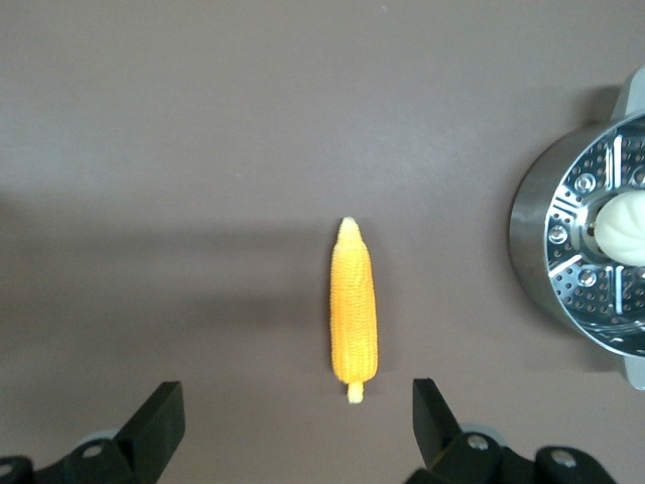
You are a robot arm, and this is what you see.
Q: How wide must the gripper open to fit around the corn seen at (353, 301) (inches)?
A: 1.9in
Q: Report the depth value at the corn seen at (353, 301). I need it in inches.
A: 16.2in
